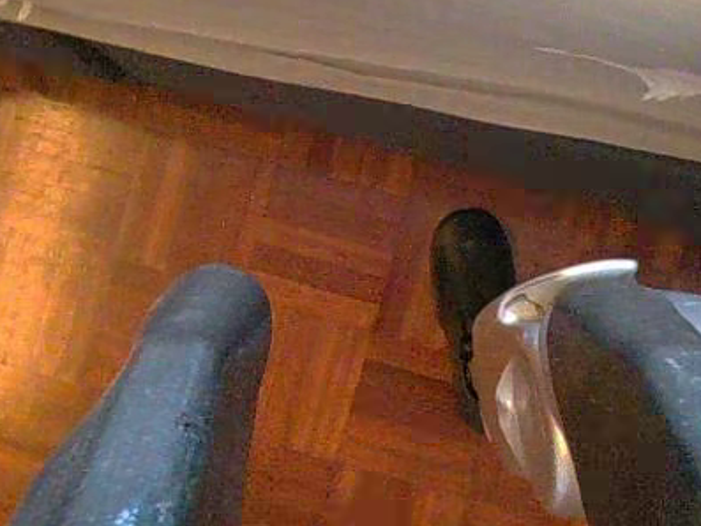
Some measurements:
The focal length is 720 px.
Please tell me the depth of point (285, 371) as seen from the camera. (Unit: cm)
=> 68.0 centimeters
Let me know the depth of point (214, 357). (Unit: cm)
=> 7.5 centimeters
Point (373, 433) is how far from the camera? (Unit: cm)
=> 67.6 centimeters
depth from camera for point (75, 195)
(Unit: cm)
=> 68.2 centimeters
